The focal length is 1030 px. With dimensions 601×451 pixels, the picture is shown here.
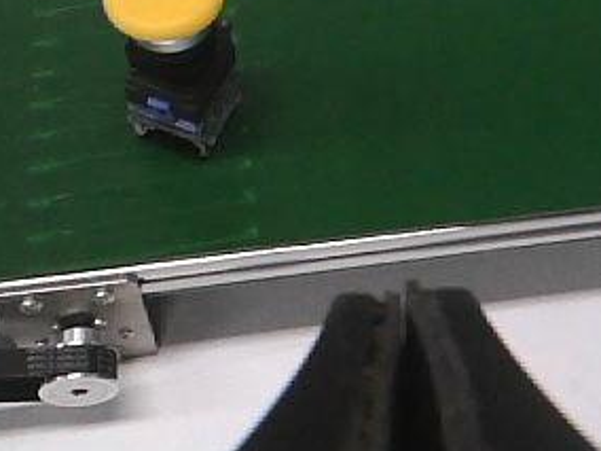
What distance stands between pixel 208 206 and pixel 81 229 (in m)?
0.044

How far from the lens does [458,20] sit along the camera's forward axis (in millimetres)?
412

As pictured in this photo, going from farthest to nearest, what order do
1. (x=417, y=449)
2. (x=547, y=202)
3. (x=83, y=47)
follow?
(x=83, y=47) > (x=547, y=202) > (x=417, y=449)

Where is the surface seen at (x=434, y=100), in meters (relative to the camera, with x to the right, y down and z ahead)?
(0.052, -0.048, 0.395)

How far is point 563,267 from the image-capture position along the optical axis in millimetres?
436

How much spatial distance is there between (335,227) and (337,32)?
0.088m

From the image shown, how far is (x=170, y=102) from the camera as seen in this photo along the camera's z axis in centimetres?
36.1

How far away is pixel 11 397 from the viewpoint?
39.0cm

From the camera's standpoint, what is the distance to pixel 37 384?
0.384 m

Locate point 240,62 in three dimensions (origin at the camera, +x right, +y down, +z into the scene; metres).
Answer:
(-0.024, -0.064, 0.407)

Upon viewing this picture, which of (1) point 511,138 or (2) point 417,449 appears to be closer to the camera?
(2) point 417,449

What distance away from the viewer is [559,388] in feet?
1.351

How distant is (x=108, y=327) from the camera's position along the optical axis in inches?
15.56

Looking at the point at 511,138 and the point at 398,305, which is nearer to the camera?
the point at 398,305

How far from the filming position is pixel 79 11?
16.62 inches

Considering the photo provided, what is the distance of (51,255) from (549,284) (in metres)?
0.200

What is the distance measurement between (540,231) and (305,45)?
0.390ft

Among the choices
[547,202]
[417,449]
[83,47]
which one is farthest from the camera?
[83,47]

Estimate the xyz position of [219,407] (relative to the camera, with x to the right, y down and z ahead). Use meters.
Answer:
(-0.031, 0.070, 0.416)

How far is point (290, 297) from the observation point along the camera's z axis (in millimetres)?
437

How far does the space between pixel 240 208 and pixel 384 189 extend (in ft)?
0.172

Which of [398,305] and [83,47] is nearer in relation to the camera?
[398,305]
